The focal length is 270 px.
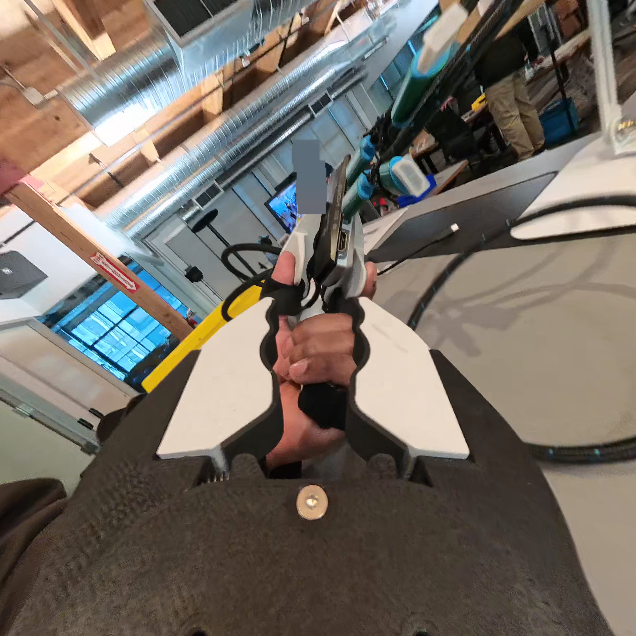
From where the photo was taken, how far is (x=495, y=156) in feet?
11.933

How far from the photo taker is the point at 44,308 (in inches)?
136.04

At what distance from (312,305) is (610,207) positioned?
234 millimetres

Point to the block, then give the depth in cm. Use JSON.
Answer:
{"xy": [347, 247], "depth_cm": 18.8}

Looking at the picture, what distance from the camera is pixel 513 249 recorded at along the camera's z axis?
0.240 metres

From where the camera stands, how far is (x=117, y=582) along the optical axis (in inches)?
1.61

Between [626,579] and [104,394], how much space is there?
423.8 cm

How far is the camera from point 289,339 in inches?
7.55

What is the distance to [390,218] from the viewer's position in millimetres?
603

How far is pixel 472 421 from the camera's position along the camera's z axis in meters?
0.069

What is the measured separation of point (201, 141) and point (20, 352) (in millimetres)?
3577

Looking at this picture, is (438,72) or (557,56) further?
(557,56)

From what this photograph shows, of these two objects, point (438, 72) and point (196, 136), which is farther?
point (196, 136)

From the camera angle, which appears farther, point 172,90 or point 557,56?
point 557,56

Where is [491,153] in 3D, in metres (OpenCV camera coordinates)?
(2.435, -2.310, 3.740)

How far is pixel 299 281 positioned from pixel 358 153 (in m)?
0.092

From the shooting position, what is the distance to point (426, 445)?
2.50 inches

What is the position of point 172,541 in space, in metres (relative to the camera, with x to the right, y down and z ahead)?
(-0.024, 0.038, 0.045)
